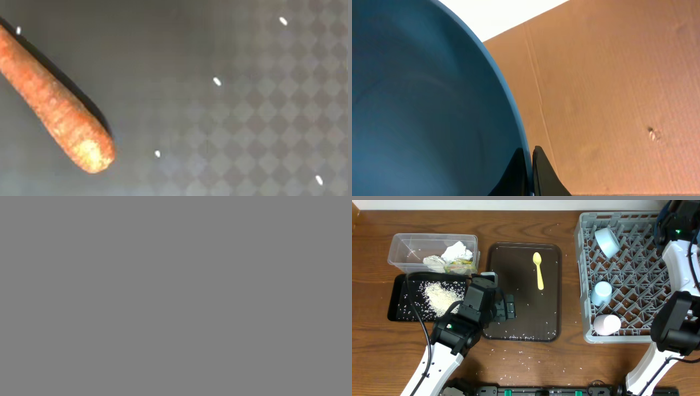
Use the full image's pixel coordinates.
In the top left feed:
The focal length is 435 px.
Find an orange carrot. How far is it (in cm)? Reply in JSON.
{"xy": [42, 88], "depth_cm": 25.5}
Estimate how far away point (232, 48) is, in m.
0.307
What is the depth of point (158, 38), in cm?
29.8
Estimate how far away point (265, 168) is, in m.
0.298
